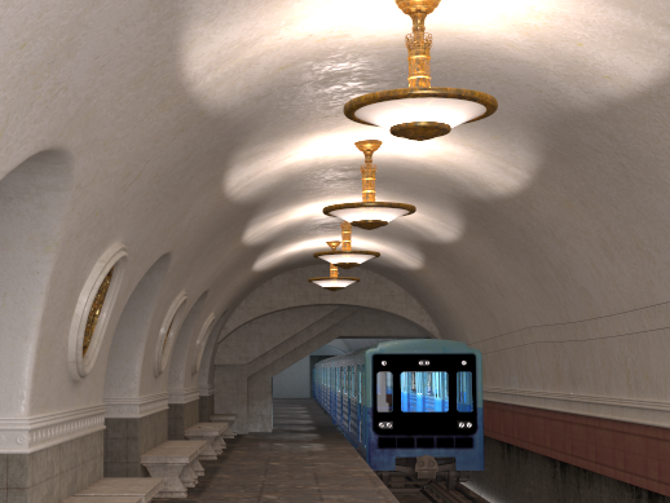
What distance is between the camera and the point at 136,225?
9994 millimetres

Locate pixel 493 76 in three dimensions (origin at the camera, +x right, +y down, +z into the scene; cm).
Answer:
(128, -142, 942)

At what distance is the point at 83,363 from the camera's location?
9611 millimetres

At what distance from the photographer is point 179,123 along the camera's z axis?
8.52m

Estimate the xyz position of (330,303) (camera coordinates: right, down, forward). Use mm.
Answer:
(-115, 1203, 26707)

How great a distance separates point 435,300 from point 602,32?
662 inches

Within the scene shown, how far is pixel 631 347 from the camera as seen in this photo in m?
12.5

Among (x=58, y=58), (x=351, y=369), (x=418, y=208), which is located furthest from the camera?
(x=351, y=369)

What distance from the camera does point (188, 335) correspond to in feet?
65.0

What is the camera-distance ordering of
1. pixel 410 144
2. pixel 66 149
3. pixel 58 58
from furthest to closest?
pixel 410 144 → pixel 66 149 → pixel 58 58

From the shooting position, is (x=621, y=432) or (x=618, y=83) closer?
(x=618, y=83)

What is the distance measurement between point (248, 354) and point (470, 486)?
6196 mm

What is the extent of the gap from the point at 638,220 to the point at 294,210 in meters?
6.99

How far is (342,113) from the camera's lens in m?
10.9

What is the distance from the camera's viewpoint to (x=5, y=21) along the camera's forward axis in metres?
4.76

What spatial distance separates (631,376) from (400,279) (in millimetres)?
13155

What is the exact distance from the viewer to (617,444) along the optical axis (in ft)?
43.7

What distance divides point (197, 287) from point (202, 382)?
9212 mm

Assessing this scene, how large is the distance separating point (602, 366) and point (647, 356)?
1.80 m

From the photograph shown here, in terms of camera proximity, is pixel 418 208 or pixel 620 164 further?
pixel 418 208

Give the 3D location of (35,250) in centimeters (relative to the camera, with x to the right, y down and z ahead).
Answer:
(-205, -1, 776)

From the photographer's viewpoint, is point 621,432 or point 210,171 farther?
point 621,432

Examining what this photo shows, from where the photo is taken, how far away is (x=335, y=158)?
1327 centimetres
